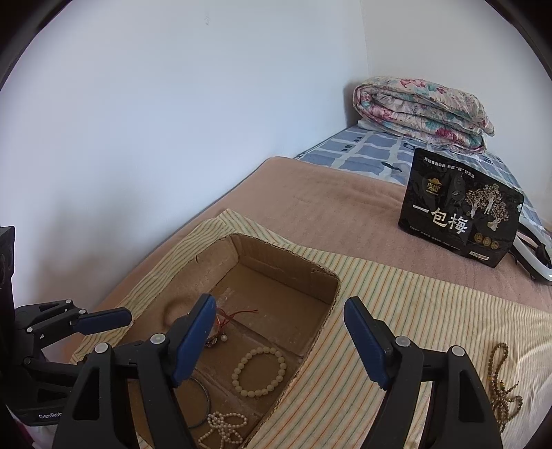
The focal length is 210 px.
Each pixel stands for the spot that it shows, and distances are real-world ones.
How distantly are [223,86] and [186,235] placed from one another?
34.4 centimetres

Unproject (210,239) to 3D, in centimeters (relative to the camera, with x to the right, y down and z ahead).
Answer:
(-12.1, -0.1, 37.6)

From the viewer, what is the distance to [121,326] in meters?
0.139

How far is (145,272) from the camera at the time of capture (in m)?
0.335

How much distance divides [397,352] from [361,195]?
41.7cm

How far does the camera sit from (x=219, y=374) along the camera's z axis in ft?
0.659

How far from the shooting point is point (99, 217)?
0.910ft

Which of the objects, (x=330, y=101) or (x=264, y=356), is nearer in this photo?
(x=264, y=356)

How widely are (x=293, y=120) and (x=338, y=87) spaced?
0.425m

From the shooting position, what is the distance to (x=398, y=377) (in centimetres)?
5.2

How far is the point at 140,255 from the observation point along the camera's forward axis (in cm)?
37.3

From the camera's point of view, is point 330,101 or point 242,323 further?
point 330,101

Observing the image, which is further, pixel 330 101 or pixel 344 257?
pixel 330 101

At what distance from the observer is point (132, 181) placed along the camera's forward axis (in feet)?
1.025

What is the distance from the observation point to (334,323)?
239mm

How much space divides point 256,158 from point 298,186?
165mm

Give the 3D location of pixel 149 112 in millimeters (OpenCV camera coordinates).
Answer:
(-232, -233, 283)

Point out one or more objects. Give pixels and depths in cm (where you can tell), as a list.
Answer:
- small pearl (224, 338): 23.1 cm
- pearl string (224, 428)
- brown bead necklace (501, 393)
- open cardboard box (331, 286): 22.6 cm
- pale bead bracelet (259, 371)
- dark bangle (207, 396)
